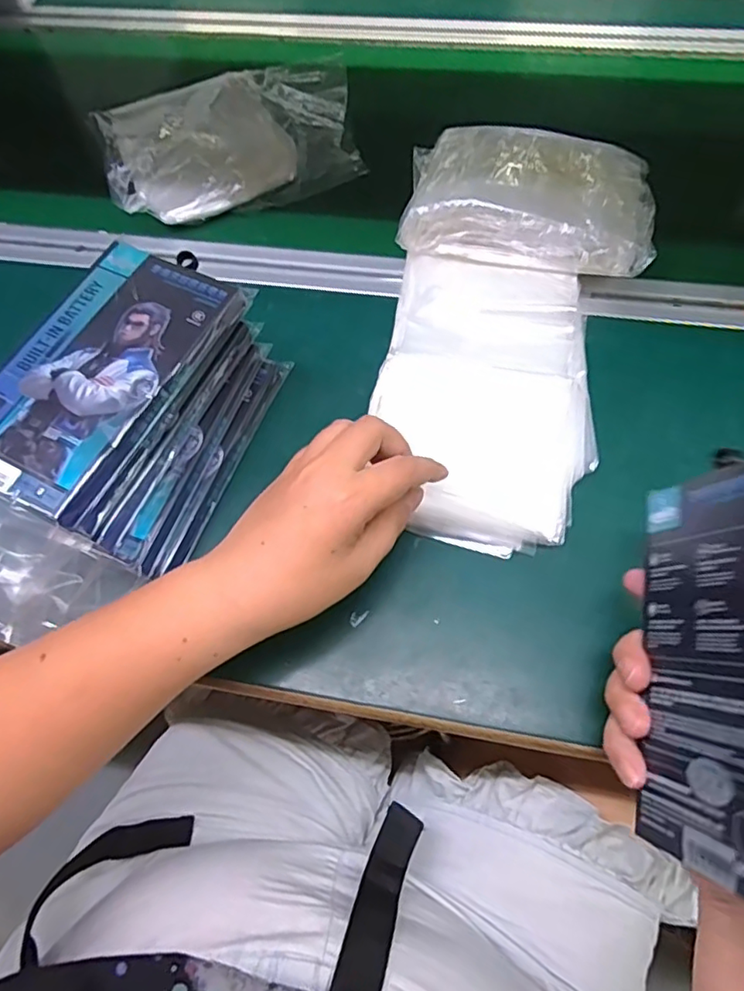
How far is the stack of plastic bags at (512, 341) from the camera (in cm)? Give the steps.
Edge pixels: (548, 131), (463, 546)
Real size ≈ 29.4 cm
Size in the image = √((548 - 463)² + (546 - 131)²) = 424 px
Focal length ≈ 580 px
Distance from the camera = focal length × real size / size in the image = 580 × 29.4 / 424 = 40.2 cm
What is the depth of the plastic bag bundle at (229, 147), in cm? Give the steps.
Edge pixels: (104, 171), (346, 120)
Real size ≈ 21.3 cm
Size in the image = √((346 - 104)² + (171 - 120)²) = 247 px
Distance from the camera = focal length × real size / size in the image = 580 × 21.3 / 247 = 50.0 cm
